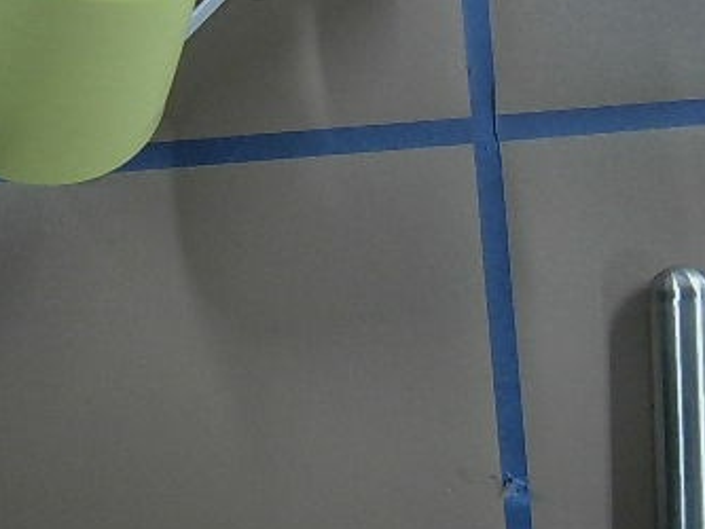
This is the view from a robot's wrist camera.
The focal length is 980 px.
Depth estimate for the point at (564, 303), please.
363 mm
Depth to the point at (464, 7), please.
362 mm
is the camera less than 300 mm away from the point at (102, 441)
Answer yes or no.
No
In three-dimensional space, how far apart are the point at (464, 7) and the point at (564, 303)?
115 mm
How far is the point at (159, 453) from me, looking through this camera?
358 mm
